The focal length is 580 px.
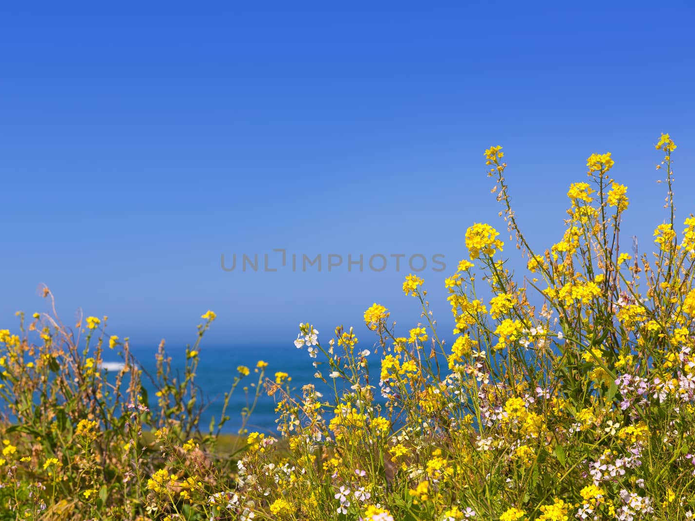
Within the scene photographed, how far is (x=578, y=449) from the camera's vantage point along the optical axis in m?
2.61

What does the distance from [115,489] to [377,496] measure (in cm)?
237

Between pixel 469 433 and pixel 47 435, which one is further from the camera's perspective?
pixel 47 435

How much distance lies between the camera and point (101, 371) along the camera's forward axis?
4588mm

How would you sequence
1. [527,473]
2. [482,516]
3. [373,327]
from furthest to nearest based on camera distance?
[373,327]
[527,473]
[482,516]

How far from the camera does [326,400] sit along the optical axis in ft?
10.2

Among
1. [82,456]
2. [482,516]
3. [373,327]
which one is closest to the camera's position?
[482,516]

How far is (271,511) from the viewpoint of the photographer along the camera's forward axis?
2.52m

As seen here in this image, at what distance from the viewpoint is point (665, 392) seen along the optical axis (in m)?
2.64

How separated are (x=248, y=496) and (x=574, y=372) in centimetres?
178

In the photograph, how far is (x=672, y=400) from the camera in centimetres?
267

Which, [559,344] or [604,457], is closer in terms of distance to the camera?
[604,457]

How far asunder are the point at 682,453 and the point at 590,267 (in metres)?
1.08

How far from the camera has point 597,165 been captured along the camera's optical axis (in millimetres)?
3225

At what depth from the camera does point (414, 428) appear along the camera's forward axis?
2.85 meters

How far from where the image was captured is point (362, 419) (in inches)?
105

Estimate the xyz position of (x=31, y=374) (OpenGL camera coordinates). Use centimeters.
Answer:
(-256, -92, -463)

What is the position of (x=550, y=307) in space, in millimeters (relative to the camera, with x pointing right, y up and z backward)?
(1218, -285, -3515)

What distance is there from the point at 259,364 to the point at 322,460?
1.09 metres

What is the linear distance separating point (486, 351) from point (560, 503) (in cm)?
89

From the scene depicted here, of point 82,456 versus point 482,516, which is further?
point 82,456

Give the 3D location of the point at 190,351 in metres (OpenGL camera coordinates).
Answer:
(-1.26, -0.73, -4.62)

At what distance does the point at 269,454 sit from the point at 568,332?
1709 millimetres
